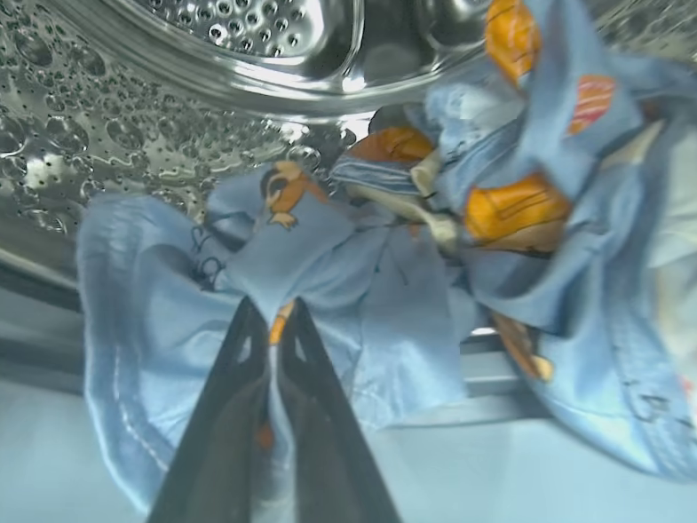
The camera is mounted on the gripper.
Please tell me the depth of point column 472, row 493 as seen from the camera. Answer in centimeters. approximately 15.7 cm
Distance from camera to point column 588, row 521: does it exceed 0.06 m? yes
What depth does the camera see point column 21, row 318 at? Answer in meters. approximately 0.129 m
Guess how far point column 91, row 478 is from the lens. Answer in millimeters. approximately 129 mm
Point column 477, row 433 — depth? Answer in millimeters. approximately 165 mm
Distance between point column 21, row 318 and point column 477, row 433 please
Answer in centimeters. approximately 16.1 cm
